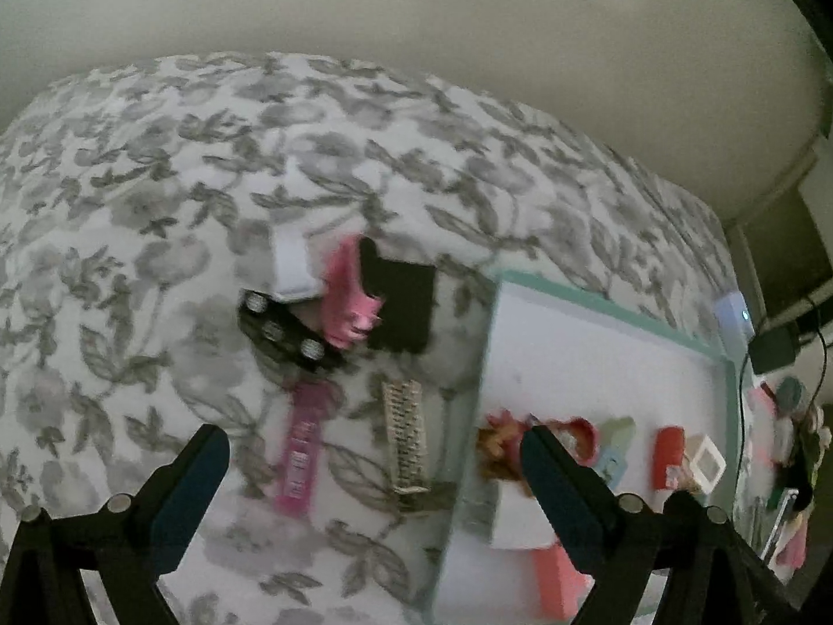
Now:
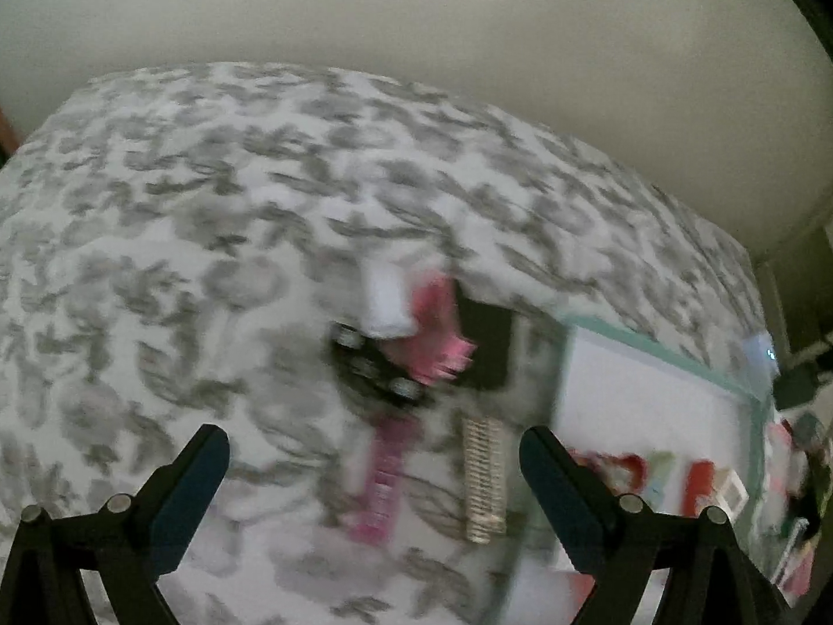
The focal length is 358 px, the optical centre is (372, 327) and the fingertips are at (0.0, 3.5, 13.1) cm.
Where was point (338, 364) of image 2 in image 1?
[251, 330]
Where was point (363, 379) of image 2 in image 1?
[272, 343]
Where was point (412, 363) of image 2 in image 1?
[324, 326]
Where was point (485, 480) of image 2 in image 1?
[409, 447]
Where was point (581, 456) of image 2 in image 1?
[519, 421]
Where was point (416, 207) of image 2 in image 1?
[341, 176]
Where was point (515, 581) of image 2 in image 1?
[448, 557]
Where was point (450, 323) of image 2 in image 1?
[358, 282]
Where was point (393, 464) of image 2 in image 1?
[309, 431]
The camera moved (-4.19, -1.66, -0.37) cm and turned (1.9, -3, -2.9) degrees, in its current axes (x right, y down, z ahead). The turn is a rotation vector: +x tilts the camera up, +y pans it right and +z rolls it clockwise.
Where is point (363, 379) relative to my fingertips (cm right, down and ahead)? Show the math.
In image 1: (272, 343)
Lens distortion: small
Corrected for the turn = (272, 343) rotated by (-1.9, 3, 2.9) degrees = (291, 350)
Parallax in x = 291 - 363 = -72 px
Pixels from centre = 291 - 372 = -81 px
Depth = (focal length × move right - pixels from centre × move ahead) / parallax = (358 × (-4.19) - (-81) × (-0.37)) / (-72) = (-1500.02 - 29.97) / (-72) = -1529.99 / (-72) = 21.2 cm
Right of the camera = (x - centre x) × depth / focal length = (363 - 372) × 21.2 / 358 = -0.5 cm
Down from the camera = (y - centre y) × depth / focal length = (379 - 327) × 21.2 / 358 = 3.1 cm
From the fingertips = (right, down, depth) - fingertips = (-0.5, 3.1, 21.2) - (0.0, 3.5, 13.1) = (-0.5, -0.4, 8.1) cm
Would the fingertips close on that exact spot? no
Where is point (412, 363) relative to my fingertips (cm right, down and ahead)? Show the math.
In image 1: (324, 326)
Lens distortion: small
Corrected for the turn = (324, 326) rotated by (-1.9, 3, 2.9) degrees = (343, 336)
Parallax in x = 343 - 412 = -69 px
Pixels from centre = 343 - 372 = -29 px
Depth = (focal length × move right - pixels from centre × move ahead) / parallax = (358 × (-4.19) - (-29) × (-0.37)) / (-69) = (-1500.02 - 10.73) / (-69) = -1510.75 / (-69) = 21.9 cm
Right of the camera = (x - centre x) × depth / focal length = (412 - 372) × 21.9 / 358 = 2.4 cm
Down from the camera = (y - centre y) × depth / focal length = (363 - 327) × 21.9 / 358 = 2.2 cm
From the fingertips = (right, down, depth) - fingertips = (2.4, 2.2, 21.9) - (0.0, 3.5, 13.1) = (2.4, -1.3, 8.8) cm
Would the fingertips close on that exact spot? no
